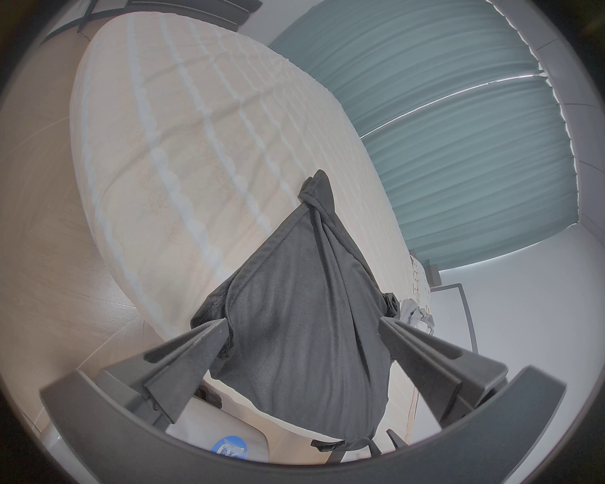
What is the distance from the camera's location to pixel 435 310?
1.162 meters

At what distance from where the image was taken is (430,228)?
4.781ft

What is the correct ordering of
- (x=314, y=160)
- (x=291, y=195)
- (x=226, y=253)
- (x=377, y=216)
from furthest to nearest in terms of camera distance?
(x=377, y=216)
(x=314, y=160)
(x=291, y=195)
(x=226, y=253)

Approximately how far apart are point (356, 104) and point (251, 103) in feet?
5.180

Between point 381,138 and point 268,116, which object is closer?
point 268,116

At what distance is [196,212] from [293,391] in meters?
0.236

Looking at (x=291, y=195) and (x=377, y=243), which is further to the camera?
(x=377, y=243)

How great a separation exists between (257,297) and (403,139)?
174.3cm

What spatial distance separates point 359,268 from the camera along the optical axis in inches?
14.34

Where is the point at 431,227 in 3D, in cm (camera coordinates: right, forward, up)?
(138.4, 144.8, 15.9)

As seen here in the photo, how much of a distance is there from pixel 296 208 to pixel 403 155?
62.71 inches

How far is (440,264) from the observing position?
157.5 centimetres

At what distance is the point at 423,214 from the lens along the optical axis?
143.2cm

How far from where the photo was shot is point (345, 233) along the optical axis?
35.0 centimetres

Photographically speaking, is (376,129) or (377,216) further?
(376,129)

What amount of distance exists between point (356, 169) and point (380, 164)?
105.5cm

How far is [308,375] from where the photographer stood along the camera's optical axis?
0.606ft

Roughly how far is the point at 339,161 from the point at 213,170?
1.446 ft

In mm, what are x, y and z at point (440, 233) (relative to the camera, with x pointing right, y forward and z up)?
(1488, 1418, 103)

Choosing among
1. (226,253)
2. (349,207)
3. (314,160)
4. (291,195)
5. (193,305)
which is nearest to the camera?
(193,305)

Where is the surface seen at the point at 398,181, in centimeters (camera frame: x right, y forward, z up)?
(95.2, 140.7, 60.5)

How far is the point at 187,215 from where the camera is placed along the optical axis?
13.2 centimetres

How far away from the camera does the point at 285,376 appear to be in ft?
0.522
